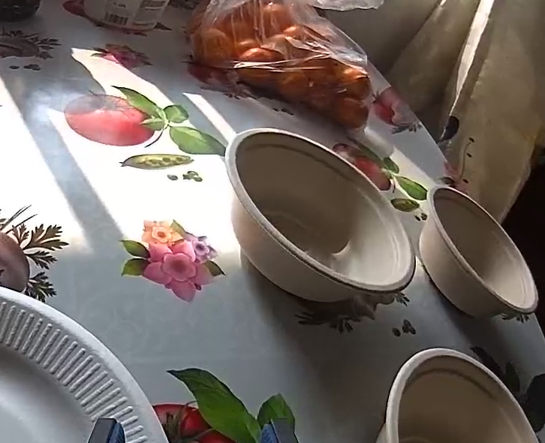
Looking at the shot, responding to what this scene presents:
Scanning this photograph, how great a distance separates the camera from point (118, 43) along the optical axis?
16.94 inches

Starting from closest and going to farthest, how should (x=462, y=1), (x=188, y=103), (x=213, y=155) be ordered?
(x=213, y=155)
(x=188, y=103)
(x=462, y=1)

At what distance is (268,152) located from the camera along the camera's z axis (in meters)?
0.301

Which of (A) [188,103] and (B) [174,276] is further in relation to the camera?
(A) [188,103]

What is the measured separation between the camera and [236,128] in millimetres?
391

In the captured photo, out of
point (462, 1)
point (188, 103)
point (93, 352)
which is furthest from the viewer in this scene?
point (462, 1)

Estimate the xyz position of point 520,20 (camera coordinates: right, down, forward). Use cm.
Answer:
(36.5, -30.3, 55.3)

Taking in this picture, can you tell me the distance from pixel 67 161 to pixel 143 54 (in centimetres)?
20.7

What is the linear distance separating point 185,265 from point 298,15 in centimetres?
35.0

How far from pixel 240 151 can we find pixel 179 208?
0.053 meters

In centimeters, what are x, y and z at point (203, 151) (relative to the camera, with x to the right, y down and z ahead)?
(-5.1, -5.4, 34.4)

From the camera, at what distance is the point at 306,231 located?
1.060 feet

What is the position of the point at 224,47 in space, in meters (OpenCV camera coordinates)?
(-0.042, -0.182, 0.454)

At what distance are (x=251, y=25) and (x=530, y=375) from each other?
0.443m

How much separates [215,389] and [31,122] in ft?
0.715

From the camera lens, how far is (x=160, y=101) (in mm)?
369

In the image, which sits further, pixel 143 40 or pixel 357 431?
pixel 143 40

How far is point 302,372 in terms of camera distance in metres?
0.240

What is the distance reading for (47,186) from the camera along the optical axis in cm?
24.8

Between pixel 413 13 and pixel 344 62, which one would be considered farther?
pixel 413 13

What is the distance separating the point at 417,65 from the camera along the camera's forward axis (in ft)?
2.582

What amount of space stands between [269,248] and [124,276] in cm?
7.6

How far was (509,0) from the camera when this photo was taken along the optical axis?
1.803 ft
